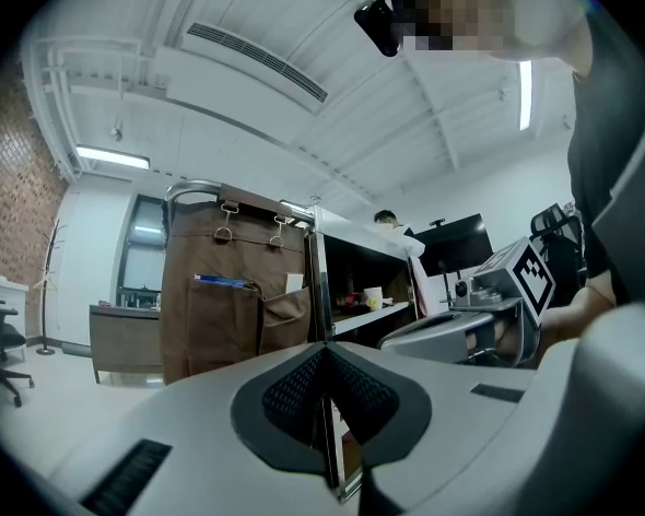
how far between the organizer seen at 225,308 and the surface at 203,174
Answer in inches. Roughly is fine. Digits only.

121

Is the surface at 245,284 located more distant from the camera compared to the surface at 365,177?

no

